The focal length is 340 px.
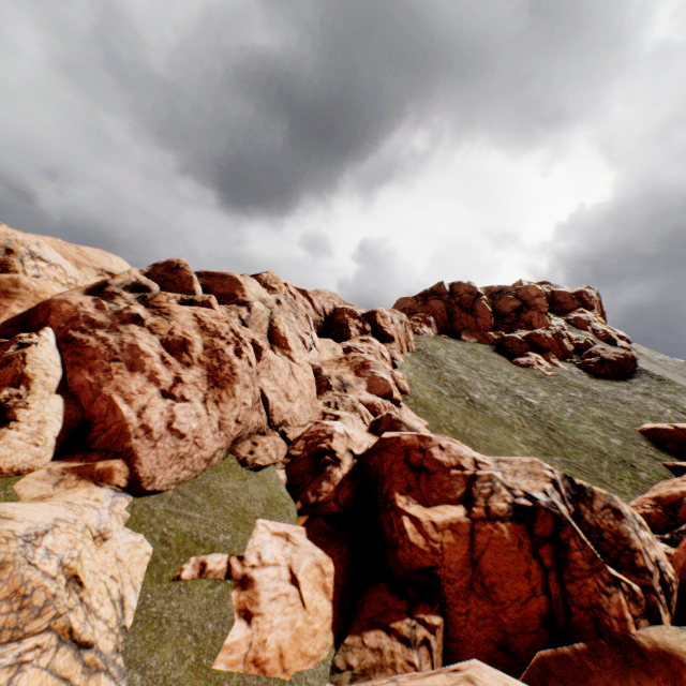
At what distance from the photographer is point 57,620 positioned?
5551 mm

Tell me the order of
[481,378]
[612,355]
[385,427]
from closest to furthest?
[385,427] < [481,378] < [612,355]

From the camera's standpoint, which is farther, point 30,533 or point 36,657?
point 30,533

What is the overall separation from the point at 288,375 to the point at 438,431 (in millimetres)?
15721

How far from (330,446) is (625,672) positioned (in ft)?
32.5

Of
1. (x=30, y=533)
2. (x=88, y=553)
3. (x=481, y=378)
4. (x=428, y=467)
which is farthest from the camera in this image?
(x=481, y=378)

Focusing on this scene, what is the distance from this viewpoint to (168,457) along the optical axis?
10.7 metres

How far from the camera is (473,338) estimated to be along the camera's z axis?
58844mm

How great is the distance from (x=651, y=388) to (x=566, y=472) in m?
30.0

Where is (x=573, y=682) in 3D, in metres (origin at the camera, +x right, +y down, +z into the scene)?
(5.24, 7.69, 7.78)

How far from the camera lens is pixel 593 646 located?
8.02 meters

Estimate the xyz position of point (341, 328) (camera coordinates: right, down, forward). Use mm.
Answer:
(-189, -1698, 40250)

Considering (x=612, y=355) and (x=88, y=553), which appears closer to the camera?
(x=88, y=553)

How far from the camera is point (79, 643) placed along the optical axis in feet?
19.0

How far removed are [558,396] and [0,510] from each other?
49751 millimetres

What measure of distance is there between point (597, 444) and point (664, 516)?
11.0m

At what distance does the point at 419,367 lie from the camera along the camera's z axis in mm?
40875

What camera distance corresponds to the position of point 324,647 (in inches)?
344

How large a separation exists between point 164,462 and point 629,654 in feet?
41.8

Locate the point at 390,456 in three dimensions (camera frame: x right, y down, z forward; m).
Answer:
(1.77, 4.20, 12.75)

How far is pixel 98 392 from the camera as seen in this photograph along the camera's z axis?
10.8m

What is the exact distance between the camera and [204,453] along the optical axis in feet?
37.8

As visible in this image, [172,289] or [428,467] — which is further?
[172,289]
